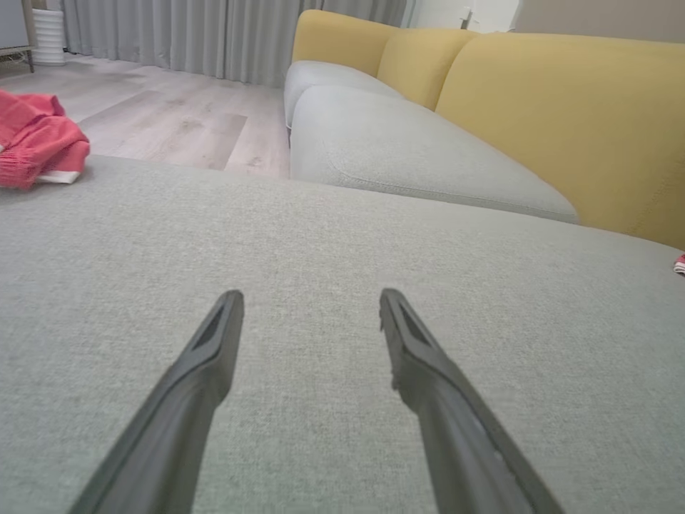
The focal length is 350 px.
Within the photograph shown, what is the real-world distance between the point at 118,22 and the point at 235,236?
3920 millimetres

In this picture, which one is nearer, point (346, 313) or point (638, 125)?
point (346, 313)

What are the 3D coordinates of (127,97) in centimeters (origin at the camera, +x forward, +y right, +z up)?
(206.8, -133.7, 99.9)

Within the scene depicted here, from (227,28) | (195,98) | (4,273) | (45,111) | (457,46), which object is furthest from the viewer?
(227,28)

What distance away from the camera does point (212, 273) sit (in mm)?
235

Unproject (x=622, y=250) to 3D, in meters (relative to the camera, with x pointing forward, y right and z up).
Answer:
(0.464, 0.353, 0.007)

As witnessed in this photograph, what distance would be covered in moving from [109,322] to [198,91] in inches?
114.51

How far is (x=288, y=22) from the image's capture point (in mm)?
3191

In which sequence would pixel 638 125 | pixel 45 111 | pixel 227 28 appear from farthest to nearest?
pixel 227 28
pixel 638 125
pixel 45 111

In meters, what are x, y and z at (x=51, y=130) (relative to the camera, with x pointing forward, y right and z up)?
(0.304, -0.275, 0.121)

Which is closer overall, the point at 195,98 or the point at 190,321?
the point at 190,321

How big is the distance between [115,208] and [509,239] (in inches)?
15.36

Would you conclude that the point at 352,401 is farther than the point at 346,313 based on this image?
No

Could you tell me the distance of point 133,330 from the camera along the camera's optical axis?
183 millimetres

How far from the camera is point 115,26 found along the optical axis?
9.776 ft

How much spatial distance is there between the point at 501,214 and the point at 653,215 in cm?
44.1

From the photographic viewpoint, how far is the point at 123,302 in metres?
0.197

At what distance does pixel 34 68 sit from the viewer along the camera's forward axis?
2261 mm

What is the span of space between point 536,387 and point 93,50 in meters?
4.244

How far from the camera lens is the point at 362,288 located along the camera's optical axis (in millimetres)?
257

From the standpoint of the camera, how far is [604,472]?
186 mm

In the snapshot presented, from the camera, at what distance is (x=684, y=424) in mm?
225

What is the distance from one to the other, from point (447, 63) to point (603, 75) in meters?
0.922
